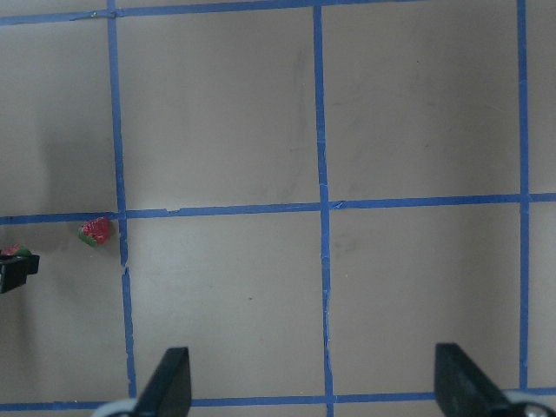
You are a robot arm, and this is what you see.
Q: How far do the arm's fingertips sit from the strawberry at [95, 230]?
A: approx. 0.373 m
